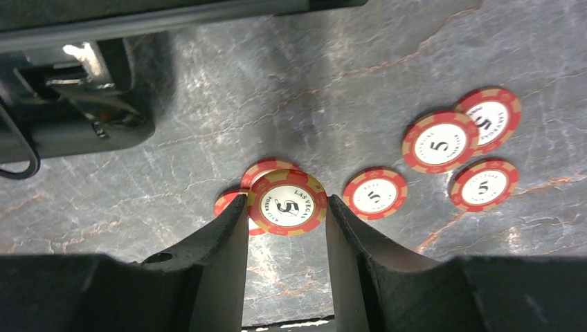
Comparing the spot at (x=445, y=203) with the top chip @ (x=287, y=202), the nearer to the camera is the top chip @ (x=287, y=202).
Comparing the spot at (x=214, y=266) with the spot at (x=158, y=161), the nearer to the camera is the spot at (x=214, y=266).
Comparing the spot at (x=461, y=107) with the spot at (x=318, y=273), the nearer to the camera is the spot at (x=461, y=107).
The depth of the spot at (x=564, y=147) is 0.172 meters.
The spot at (x=391, y=155) appears at a camera distance of 0.172 meters.
A string stretched from the spot at (x=564, y=147) to the top chip @ (x=287, y=202) would measure 0.166 meters.
